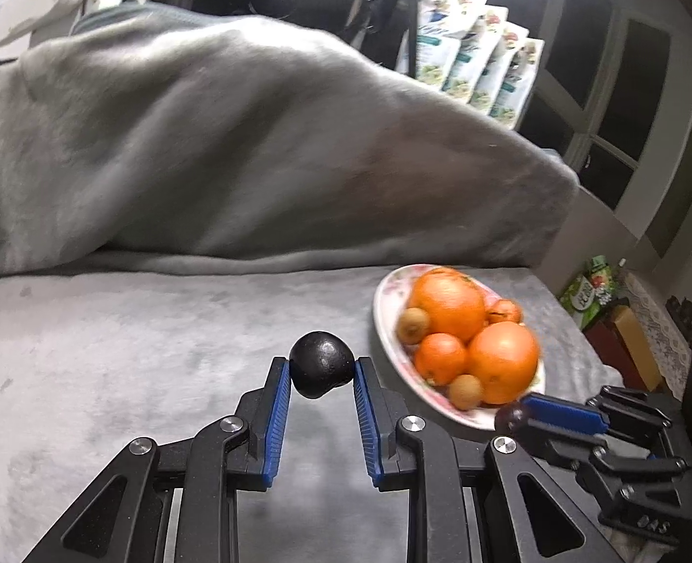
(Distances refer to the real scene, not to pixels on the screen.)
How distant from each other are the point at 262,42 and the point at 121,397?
0.840 ft

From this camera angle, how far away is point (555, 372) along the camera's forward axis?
0.285 meters

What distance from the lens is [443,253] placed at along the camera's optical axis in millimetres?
375

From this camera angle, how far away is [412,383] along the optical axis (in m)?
0.189

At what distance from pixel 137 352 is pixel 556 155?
2.038 feet

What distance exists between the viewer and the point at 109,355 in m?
0.156

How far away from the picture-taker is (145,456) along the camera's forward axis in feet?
0.187

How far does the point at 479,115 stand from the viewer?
260mm

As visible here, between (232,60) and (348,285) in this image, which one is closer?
(232,60)

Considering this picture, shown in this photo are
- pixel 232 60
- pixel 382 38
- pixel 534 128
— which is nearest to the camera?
pixel 232 60

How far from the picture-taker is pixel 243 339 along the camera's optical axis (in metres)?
0.209

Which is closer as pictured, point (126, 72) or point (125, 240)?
point (126, 72)

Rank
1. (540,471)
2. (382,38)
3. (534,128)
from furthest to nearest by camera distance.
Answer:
(534,128) → (382,38) → (540,471)

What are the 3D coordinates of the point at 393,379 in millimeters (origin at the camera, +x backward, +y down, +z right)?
(-225, 75, 37)

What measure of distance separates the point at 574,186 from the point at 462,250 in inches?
10.02

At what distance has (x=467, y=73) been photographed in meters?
0.388

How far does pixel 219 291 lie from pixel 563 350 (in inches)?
16.42

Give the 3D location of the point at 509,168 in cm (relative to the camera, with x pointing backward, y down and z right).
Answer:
(-31.2, -13.6, 19.9)

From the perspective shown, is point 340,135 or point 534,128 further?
point 534,128

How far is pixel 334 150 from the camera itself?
224 millimetres

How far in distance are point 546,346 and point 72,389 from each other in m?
0.472

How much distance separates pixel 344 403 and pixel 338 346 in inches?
3.69

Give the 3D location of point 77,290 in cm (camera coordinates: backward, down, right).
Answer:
(-17.7, 0.6, -21.9)
